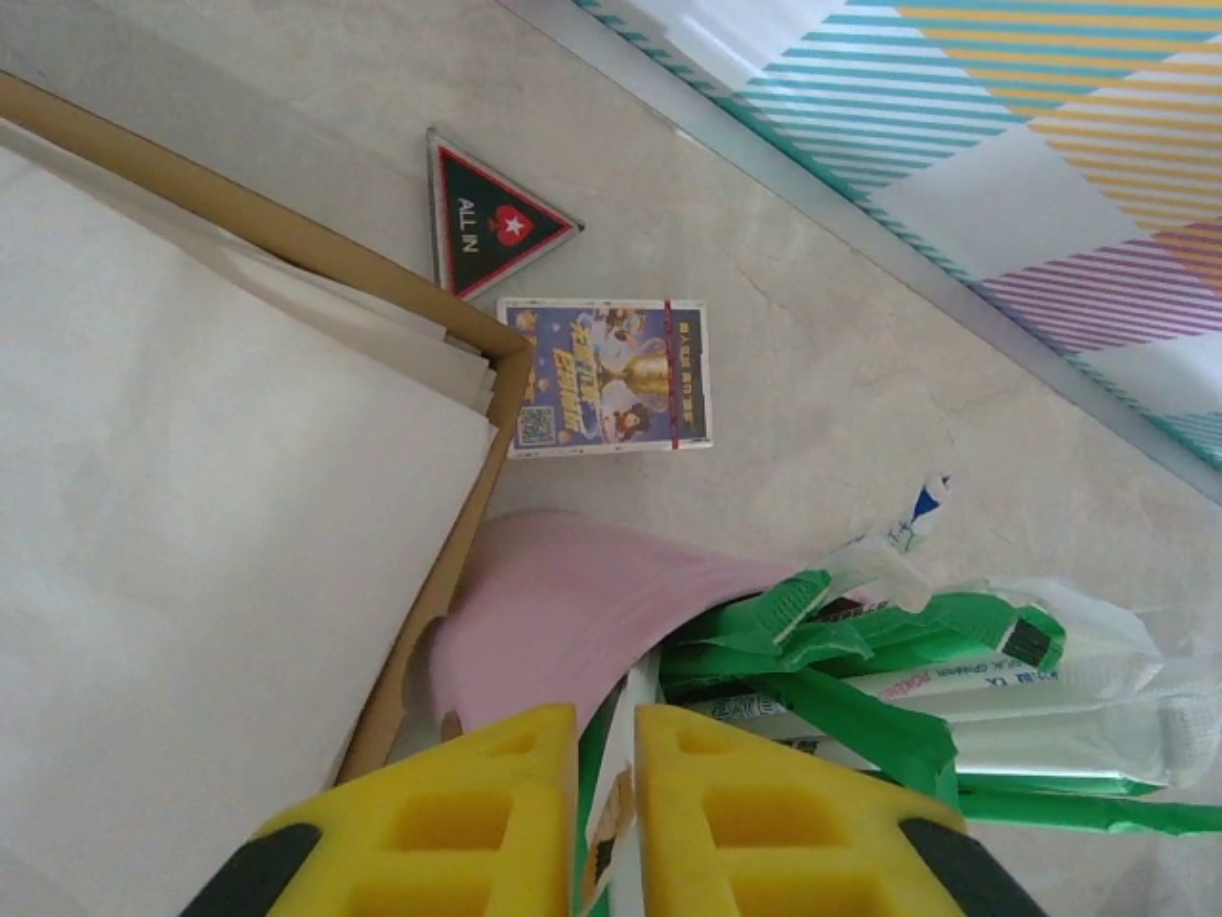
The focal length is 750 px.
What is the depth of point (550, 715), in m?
0.085
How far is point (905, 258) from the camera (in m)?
0.386
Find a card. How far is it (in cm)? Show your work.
Position in the image: (608, 373)
Opposite edges: (602, 301), (610, 451)
Span in pixels = √((610 − 602)² + (451 − 301)²) = 150 px
Actual span ≈ 5.8 cm
Distance = focal length × actual span / span in pixels = 750 × 5.8 / 150 = 29.0 cm
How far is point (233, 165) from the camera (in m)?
0.255
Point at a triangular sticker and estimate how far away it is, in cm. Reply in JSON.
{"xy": [493, 228], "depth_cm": 28.5}
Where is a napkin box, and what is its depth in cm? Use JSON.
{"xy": [193, 480], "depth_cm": 22.9}
